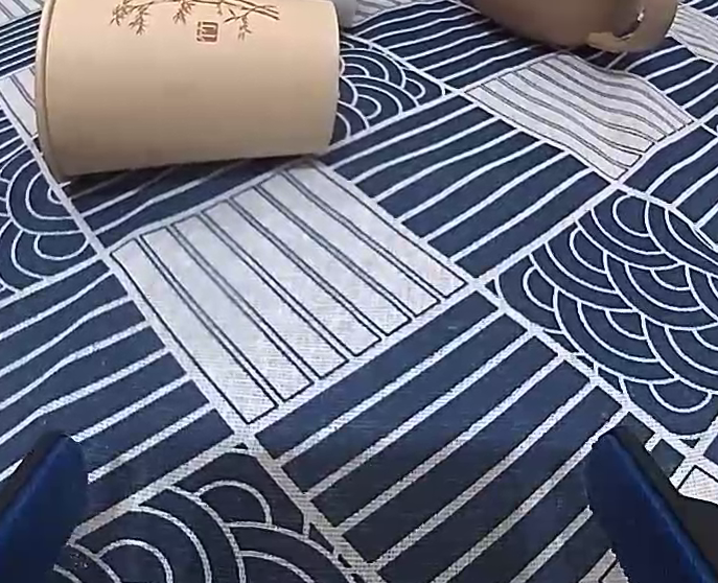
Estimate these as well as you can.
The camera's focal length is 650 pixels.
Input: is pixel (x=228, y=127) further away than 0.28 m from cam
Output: No
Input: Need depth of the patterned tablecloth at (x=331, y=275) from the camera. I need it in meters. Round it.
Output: 0.17
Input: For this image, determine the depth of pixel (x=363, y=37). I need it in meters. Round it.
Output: 0.28
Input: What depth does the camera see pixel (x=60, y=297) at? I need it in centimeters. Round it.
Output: 17
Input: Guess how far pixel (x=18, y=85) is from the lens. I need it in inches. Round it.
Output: 10
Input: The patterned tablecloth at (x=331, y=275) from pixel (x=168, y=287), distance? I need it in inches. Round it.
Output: 2
